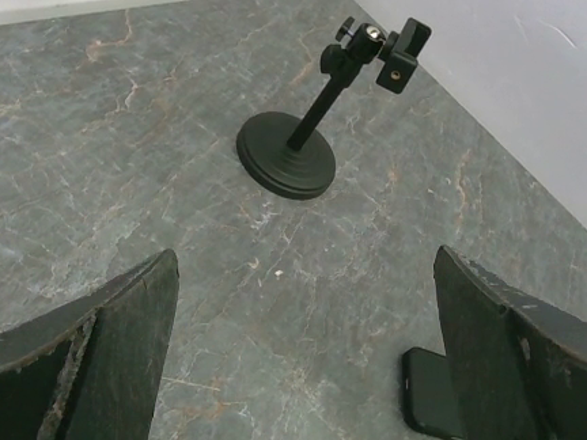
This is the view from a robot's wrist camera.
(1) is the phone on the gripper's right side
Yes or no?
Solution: yes
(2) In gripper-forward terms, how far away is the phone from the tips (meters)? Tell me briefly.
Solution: 0.070 m or so.
